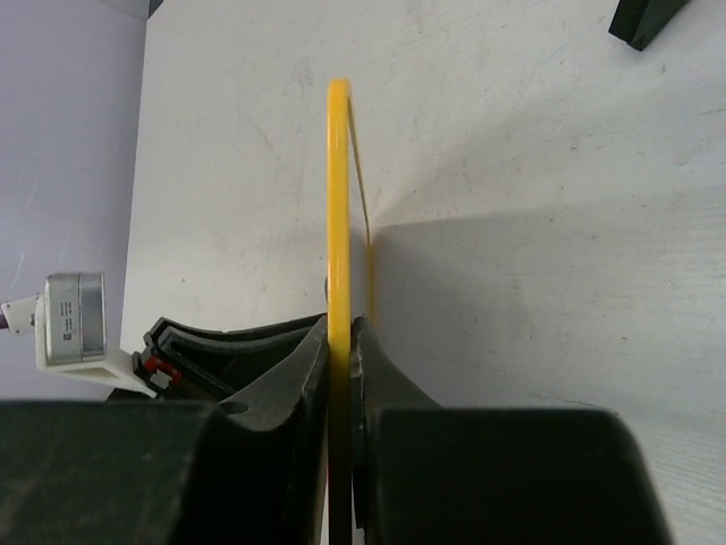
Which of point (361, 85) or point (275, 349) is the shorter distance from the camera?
point (275, 349)
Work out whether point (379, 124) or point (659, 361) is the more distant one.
point (379, 124)
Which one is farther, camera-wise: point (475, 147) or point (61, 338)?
point (475, 147)
